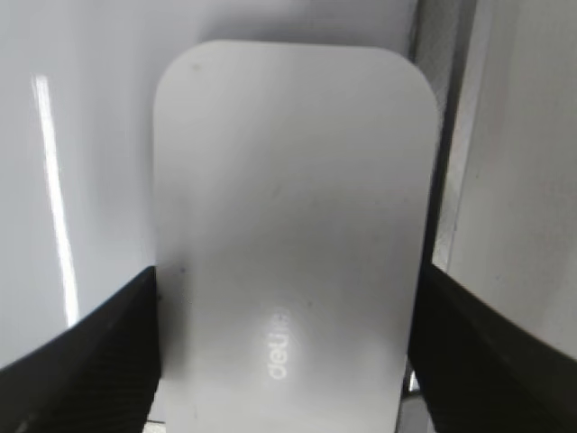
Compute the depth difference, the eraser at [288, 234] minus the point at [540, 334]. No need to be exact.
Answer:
-45 millimeters
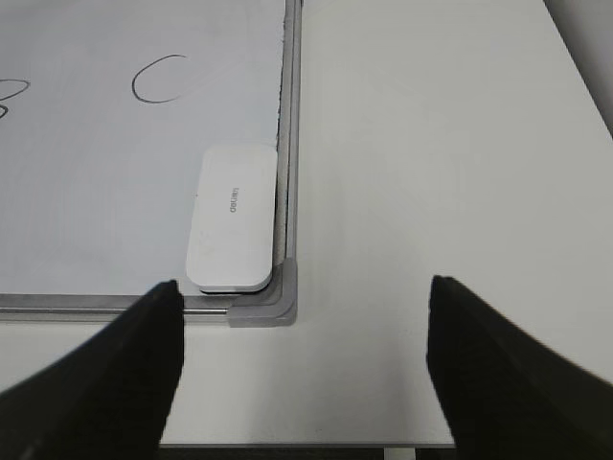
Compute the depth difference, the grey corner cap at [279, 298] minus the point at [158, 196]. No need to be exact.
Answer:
-62 millimeters
